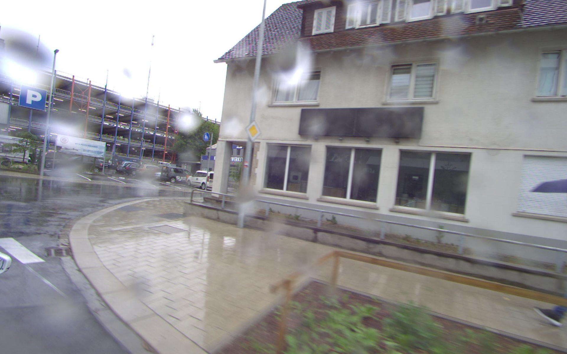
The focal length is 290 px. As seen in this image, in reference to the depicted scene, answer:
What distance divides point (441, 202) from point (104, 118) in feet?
245

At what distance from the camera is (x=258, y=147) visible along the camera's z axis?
501 inches

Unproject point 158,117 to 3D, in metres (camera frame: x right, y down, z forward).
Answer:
(-27.85, -14.34, 64.38)

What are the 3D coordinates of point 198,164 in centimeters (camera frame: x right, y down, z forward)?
(-1933, -446, 6522)

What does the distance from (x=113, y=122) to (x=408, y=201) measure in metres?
61.3

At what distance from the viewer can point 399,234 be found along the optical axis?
9.87m

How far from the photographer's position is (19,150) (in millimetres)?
19512

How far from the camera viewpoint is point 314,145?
37.7 feet

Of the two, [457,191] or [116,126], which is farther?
[116,126]

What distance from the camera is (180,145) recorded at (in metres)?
64.6

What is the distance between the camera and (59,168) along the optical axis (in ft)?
81.6

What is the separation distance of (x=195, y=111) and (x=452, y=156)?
66342 mm

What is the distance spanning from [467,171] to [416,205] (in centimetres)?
182

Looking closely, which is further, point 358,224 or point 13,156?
point 13,156

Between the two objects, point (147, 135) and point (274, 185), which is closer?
point (274, 185)

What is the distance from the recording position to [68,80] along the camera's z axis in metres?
51.6

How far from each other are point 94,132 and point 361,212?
238 ft

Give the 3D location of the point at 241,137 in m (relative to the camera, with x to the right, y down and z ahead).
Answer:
(-1.96, -2.09, 13.17)

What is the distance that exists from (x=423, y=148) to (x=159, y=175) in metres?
30.4

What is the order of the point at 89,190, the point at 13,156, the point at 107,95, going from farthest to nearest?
the point at 107,95 → the point at 89,190 → the point at 13,156

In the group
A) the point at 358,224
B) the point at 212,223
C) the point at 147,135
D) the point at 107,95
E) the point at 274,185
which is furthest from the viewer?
the point at 147,135

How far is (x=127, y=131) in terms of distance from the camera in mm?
60939

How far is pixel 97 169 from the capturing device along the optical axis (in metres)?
27.6
